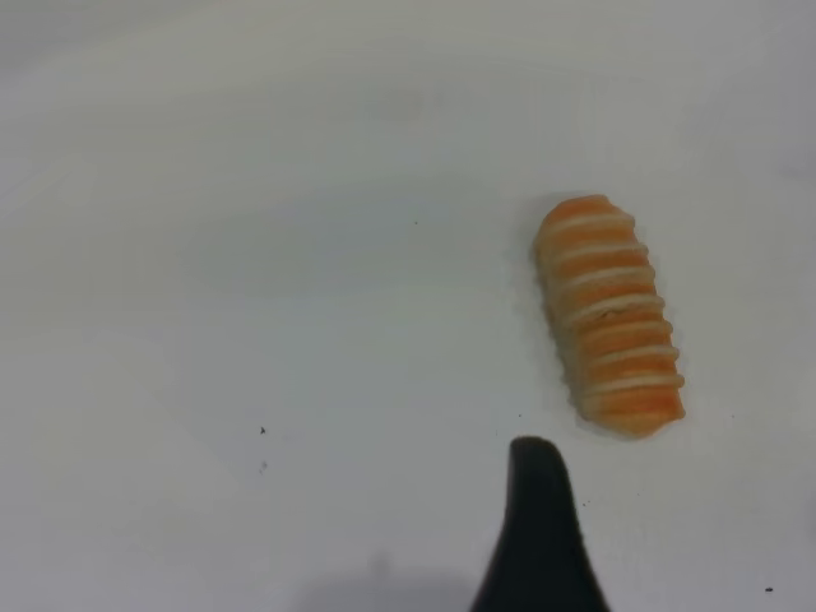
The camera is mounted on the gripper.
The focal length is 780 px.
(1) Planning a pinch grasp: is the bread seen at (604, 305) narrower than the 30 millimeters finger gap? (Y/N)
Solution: N
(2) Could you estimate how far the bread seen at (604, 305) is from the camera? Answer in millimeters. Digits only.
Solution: 442
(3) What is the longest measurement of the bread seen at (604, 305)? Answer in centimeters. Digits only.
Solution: 14.7
